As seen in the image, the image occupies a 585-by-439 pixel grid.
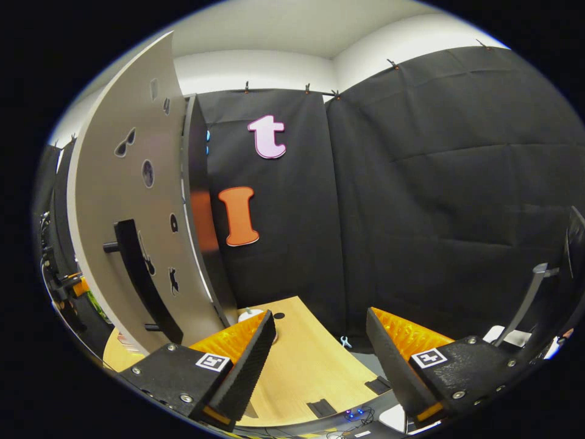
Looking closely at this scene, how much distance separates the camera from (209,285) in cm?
17.0

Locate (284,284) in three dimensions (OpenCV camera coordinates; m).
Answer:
(-0.020, 0.161, 0.405)

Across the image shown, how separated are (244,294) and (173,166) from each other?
32.7 cm

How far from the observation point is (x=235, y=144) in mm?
356

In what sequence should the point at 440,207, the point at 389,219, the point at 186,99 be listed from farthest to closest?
1. the point at 389,219
2. the point at 440,207
3. the point at 186,99

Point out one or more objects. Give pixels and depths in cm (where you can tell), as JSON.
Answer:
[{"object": "open cabinet door", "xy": [127, 225]}, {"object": "wooden table", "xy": [297, 366], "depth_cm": 18.2}]

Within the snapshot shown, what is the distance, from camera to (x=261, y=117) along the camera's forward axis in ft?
1.210

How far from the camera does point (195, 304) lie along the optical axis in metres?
0.137

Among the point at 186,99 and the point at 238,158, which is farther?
the point at 238,158

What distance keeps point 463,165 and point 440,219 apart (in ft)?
0.332

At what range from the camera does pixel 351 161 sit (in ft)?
1.309

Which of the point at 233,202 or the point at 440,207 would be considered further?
the point at 233,202

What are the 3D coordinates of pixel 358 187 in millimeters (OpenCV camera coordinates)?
(139, -78, 392)

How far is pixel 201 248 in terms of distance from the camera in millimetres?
172

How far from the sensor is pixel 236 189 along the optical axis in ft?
1.190

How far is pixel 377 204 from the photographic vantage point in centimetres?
35.2

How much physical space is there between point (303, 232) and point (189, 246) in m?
0.280

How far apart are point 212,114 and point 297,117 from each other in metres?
0.194
